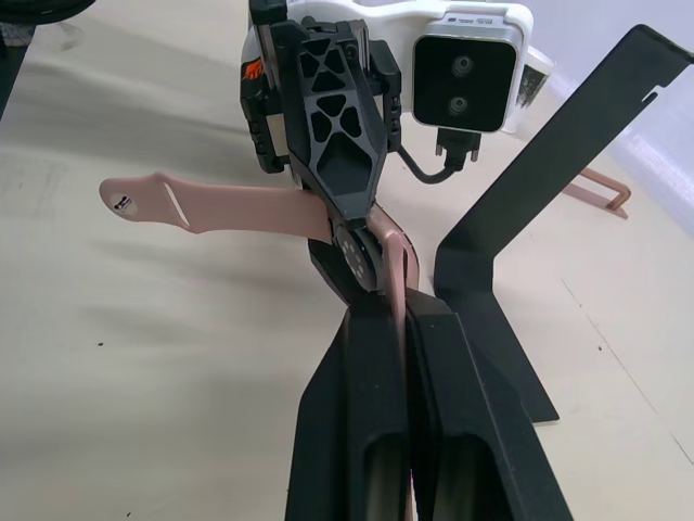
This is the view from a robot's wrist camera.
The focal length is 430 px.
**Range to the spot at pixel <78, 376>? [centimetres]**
Approximately 15.6 cm.

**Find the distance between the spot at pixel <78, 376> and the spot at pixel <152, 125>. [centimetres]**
Approximately 17.1 cm.

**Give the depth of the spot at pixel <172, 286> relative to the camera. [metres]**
Approximately 0.197 m.

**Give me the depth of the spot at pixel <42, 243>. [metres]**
Approximately 0.184 m.

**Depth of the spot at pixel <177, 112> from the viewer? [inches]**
Approximately 11.3 in.

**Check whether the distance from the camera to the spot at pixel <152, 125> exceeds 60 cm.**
No.

